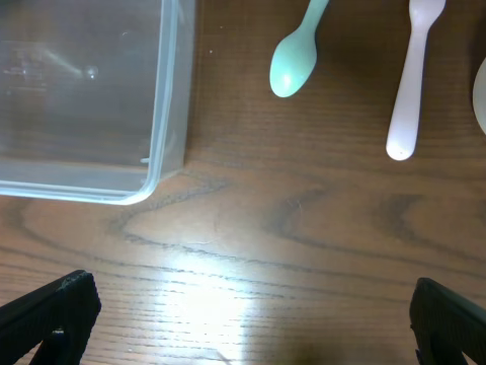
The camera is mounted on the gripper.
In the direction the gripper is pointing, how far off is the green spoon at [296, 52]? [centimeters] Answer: 20.2 cm
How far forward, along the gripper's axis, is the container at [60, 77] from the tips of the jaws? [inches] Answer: 8.6 in
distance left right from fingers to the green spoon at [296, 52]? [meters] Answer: right 0.035 m
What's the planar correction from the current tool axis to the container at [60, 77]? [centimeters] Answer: left 16.4 cm and up 3.6 cm
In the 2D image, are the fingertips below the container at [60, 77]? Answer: yes
